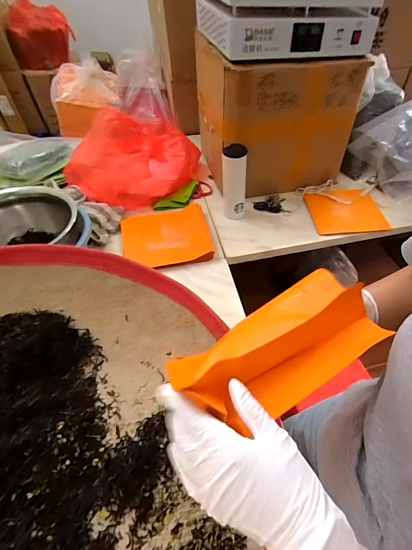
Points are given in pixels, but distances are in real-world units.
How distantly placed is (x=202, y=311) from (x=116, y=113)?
63.4 centimetres

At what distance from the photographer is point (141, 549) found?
481 millimetres

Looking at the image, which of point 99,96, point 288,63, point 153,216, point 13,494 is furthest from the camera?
point 99,96

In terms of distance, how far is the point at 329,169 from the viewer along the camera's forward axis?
1.081 meters

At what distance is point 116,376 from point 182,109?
1089 mm

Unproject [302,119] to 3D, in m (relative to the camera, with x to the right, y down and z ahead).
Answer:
(0.297, -0.468, 0.926)

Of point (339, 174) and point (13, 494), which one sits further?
point (339, 174)

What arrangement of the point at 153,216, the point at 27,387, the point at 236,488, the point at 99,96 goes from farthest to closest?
the point at 99,96 > the point at 153,216 > the point at 27,387 > the point at 236,488

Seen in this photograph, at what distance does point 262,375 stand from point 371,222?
0.857m

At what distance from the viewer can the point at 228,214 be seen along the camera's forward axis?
100.1 centimetres

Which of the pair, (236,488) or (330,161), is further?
(330,161)

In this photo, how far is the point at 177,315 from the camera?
709 mm

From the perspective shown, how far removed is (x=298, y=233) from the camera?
0.948 m

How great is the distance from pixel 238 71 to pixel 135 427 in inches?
32.73

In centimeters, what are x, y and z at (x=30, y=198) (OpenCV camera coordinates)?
(-43.5, -19.1, 87.9)

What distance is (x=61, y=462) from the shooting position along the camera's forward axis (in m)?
0.541

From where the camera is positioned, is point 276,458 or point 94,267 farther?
point 94,267

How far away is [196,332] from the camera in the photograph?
69.2 cm

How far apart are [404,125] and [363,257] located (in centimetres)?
99.2

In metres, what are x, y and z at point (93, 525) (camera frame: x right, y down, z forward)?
(-0.173, 0.398, 0.511)

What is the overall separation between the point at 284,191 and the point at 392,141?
374mm

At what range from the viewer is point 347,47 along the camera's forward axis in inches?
32.65

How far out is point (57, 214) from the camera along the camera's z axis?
0.918 meters
